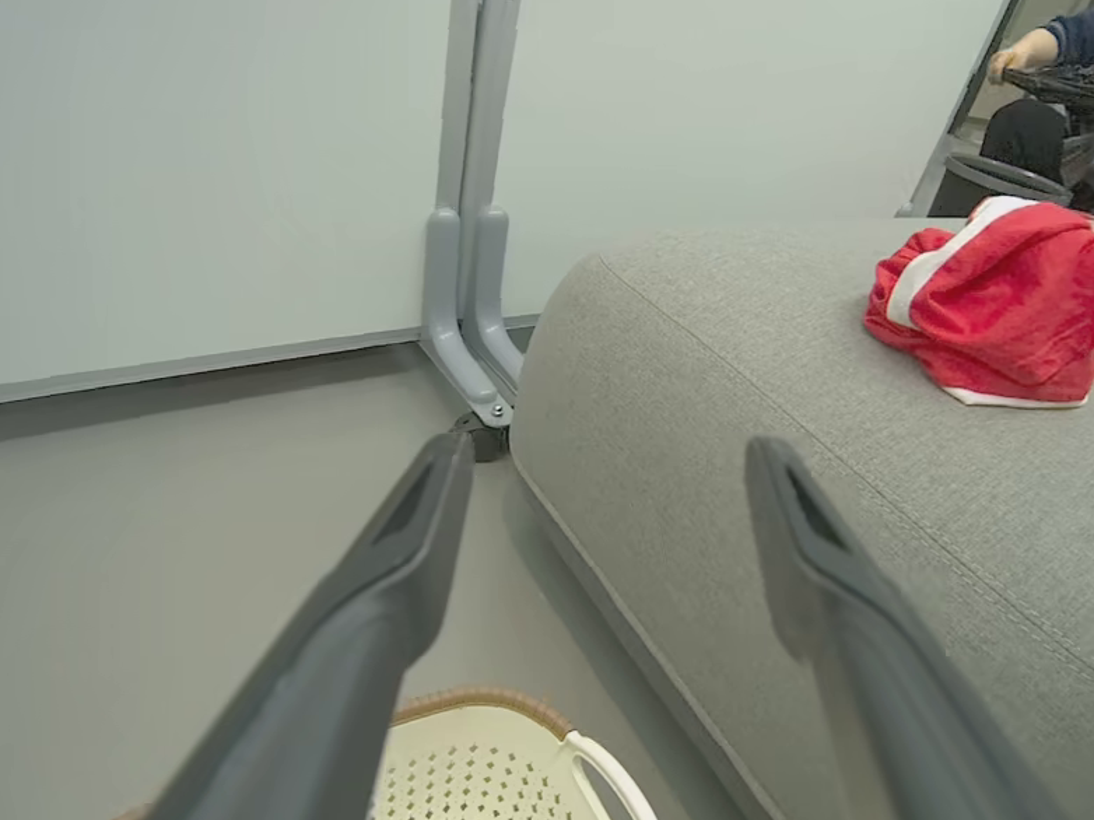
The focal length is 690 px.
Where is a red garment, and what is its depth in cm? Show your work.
Location: (995, 301)
Edges: (950, 393), (1050, 203)
Span in the image = sqrt((1050 - 950)^2 + (393 - 203)^2) = 215 px
Physical span ≈ 13.8 cm
Depth = focal length * physical span / span in the image = 690 * 13.8 / 215 = 44.3 cm
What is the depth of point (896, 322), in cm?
45.5
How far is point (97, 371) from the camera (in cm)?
68.7
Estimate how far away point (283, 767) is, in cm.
5.9
